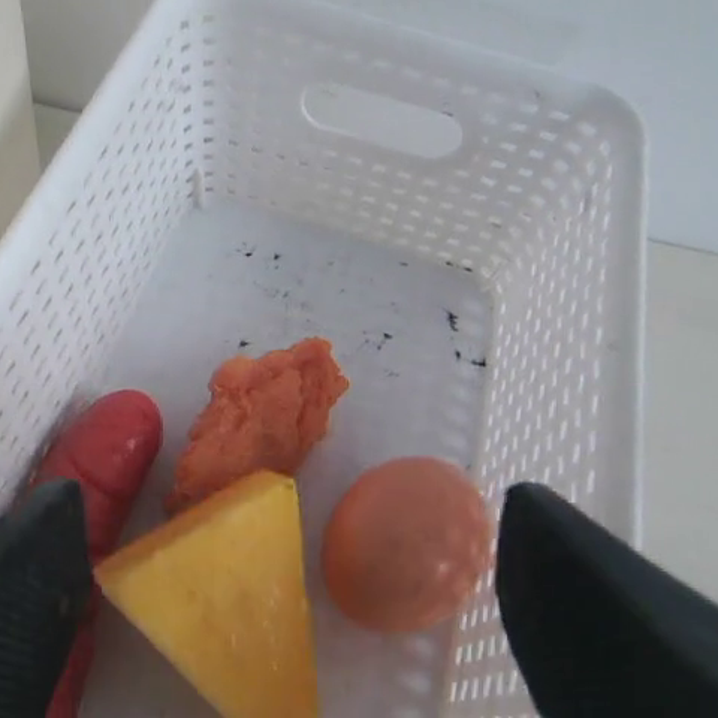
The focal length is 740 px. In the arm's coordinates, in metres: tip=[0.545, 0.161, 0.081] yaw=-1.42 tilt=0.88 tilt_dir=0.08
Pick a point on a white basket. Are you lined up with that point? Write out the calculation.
White basket: pixel (533, 195)
Where the gripper would land if lowered vertically: (267, 599)
Error right in the picture ≈ 0.084 m
Error up in the picture ≈ 0.129 m
Picture right, in the arm's axes = (cos(yaw), sin(yaw)) = (cos(-1.42), sin(-1.42)) = (0.150, -0.989)
Picture up, in the arm's axes = (-sin(yaw), cos(yaw)) = (0.989, 0.150)
Move = error right · picture right + error up · picture up = 0.084 · (0.150, -0.989) + 0.129 · (0.989, 0.150) = (0.140, -0.064) m
Goal = tip + move = (0.545, 0.161) + (0.140, -0.064) = (0.685, 0.097) m
Length of the move = √(0.140² + (-0.064)²) = 0.154 m
Lined up (within 0.02 m)? 0.154 ≥ 0.02, so no
